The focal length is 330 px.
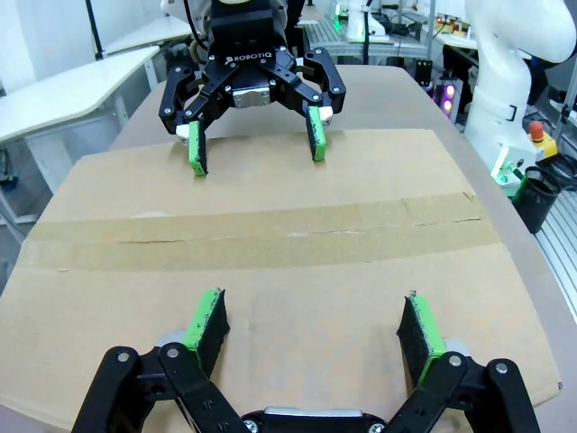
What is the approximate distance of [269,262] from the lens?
18.1cm

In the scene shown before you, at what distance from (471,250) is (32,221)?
7.732 ft

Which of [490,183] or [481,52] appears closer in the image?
[490,183]

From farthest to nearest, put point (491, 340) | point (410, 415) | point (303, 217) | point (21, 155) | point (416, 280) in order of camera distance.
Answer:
1. point (21, 155)
2. point (303, 217)
3. point (416, 280)
4. point (491, 340)
5. point (410, 415)

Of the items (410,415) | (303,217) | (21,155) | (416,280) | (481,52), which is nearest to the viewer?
(410,415)

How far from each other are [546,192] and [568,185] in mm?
191

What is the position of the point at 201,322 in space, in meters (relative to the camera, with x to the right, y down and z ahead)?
(-0.034, 0.039, 0.121)

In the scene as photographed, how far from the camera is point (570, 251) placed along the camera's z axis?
17.61 inches

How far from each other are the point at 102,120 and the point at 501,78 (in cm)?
129.3

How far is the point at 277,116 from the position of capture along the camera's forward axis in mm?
527

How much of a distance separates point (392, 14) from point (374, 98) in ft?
6.22

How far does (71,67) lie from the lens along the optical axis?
1341mm

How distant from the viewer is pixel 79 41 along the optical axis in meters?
1.36

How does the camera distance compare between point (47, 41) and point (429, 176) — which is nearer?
point (429, 176)

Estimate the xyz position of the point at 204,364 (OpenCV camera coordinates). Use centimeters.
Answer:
(-3.2, 5.4, 11.3)

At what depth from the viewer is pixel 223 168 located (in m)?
0.25

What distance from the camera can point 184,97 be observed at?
0.26 m

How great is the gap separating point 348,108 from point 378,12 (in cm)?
205.0

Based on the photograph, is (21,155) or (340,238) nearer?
(340,238)

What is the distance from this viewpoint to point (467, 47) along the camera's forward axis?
1271 millimetres

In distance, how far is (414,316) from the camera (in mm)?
124

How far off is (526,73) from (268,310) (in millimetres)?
633

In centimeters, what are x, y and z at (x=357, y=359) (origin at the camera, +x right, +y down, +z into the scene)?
(3.1, 6.2, 13.6)
